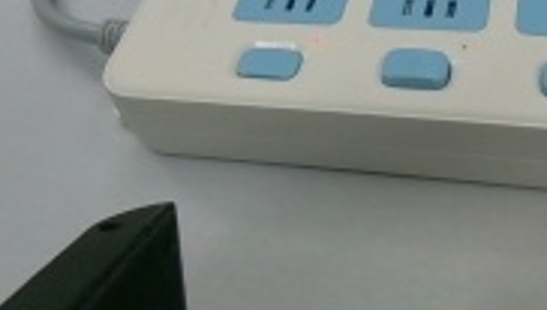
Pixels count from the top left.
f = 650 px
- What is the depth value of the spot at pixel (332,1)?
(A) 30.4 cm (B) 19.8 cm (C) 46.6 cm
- B
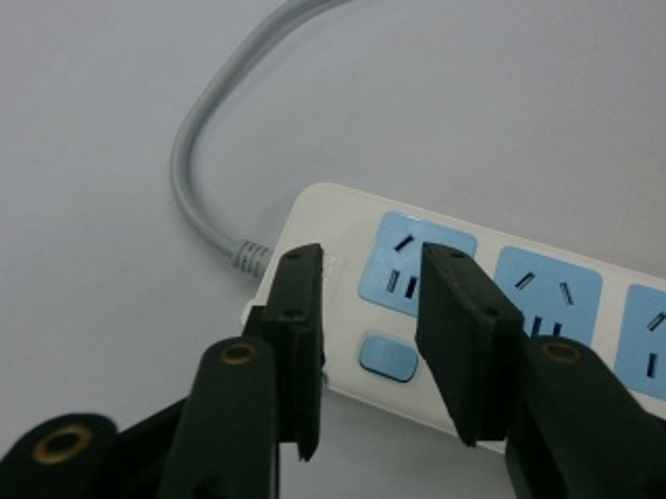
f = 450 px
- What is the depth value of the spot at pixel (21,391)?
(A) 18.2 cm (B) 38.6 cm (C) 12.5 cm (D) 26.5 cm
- A
